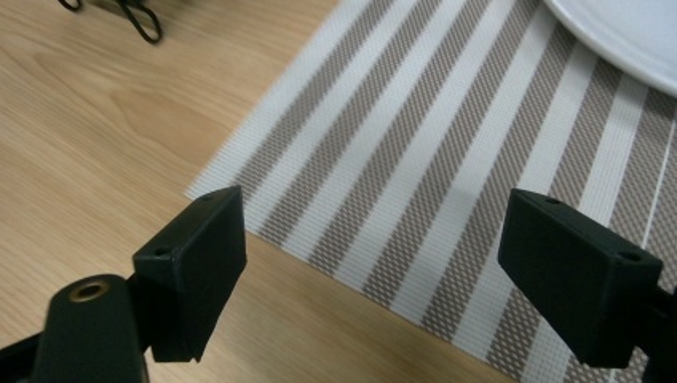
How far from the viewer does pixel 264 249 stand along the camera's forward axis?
13.3 cm

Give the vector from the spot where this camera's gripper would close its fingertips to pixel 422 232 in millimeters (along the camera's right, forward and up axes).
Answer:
(23, 19, -9)

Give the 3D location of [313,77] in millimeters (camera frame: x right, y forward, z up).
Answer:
(-12, 167, 55)

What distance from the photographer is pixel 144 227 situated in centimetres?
14.1

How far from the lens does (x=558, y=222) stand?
2.97 inches

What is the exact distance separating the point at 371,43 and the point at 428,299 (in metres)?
0.12

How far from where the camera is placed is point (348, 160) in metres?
0.15

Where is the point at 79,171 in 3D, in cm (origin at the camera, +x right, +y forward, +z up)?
(-11.6, 15.5, 0.9)

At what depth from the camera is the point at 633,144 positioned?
0.460ft

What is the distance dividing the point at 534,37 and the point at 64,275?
9.13 inches

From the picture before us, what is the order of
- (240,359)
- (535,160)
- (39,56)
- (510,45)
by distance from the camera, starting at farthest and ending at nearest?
(39,56) → (510,45) → (535,160) → (240,359)

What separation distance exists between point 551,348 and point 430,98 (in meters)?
0.11

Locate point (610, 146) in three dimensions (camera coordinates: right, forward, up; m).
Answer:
(0.112, 0.141, 0.018)

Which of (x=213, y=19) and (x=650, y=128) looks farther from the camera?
(x=213, y=19)

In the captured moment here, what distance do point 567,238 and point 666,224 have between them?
89 millimetres

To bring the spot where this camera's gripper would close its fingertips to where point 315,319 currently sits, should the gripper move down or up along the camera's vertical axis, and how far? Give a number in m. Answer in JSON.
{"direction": "down", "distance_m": 0.039}

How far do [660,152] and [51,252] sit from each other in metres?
0.25

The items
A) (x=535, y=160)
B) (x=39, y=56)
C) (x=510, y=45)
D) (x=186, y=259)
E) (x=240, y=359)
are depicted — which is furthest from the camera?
(x=39, y=56)

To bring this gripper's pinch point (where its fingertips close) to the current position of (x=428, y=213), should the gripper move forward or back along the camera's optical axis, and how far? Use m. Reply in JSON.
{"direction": "forward", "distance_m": 0.022}

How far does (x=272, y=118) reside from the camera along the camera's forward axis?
6.25 inches

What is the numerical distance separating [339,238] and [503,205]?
0.213ft

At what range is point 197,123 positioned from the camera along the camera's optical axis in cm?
16.1

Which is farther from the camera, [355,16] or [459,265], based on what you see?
[355,16]

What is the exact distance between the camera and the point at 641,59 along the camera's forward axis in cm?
13.7

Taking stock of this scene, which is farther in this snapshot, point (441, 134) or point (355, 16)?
point (355, 16)

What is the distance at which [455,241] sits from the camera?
129mm

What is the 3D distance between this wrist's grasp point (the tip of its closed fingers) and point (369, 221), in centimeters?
2.3
